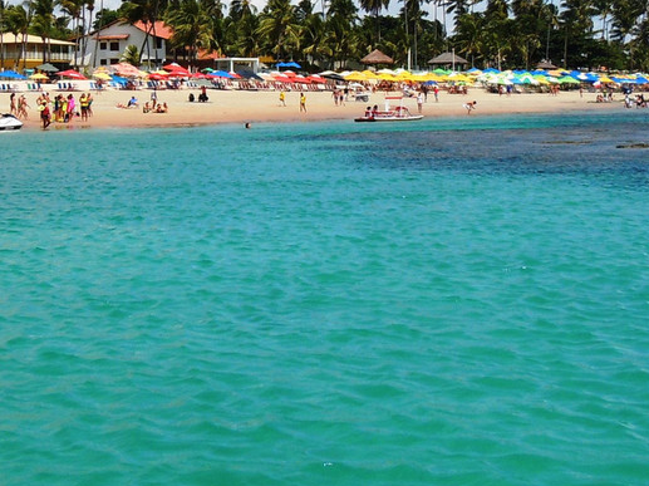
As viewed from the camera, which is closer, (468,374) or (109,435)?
(109,435)

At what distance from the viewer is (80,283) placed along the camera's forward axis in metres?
14.8

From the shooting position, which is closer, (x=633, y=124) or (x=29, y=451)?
(x=29, y=451)

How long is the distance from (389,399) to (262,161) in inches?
1106

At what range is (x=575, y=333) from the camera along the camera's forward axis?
1252 cm

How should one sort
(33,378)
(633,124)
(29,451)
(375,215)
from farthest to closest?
(633,124), (375,215), (33,378), (29,451)

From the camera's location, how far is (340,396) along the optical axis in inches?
386

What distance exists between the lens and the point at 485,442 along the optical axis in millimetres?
8818

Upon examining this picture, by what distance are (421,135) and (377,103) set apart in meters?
26.8

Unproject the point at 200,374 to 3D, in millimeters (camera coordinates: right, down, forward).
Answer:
(-1359, 1428, 10309)

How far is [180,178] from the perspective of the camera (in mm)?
30333

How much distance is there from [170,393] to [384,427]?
7.27 feet

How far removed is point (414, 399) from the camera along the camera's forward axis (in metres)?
9.79

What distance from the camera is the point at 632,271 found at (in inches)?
650

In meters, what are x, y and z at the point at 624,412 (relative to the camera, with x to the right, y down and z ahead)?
(2.83, 1.59, 9.69)

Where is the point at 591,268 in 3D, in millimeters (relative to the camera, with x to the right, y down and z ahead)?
(4465, 384, 16804)

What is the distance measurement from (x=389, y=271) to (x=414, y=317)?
3085 mm

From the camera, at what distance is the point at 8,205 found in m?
23.5

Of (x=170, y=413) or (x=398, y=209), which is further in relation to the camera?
(x=398, y=209)

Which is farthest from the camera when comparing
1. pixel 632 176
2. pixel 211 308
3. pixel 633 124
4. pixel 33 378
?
pixel 633 124

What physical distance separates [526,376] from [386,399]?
1808 mm

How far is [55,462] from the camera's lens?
794cm

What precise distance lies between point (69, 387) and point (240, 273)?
6.30 m
